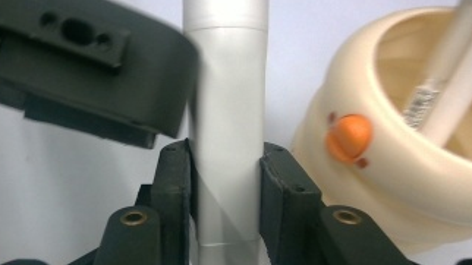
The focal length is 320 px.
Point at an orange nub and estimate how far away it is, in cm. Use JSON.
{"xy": [349, 136], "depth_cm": 12.2}
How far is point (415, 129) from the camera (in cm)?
15.1
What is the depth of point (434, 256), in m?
0.185
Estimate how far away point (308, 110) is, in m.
0.172
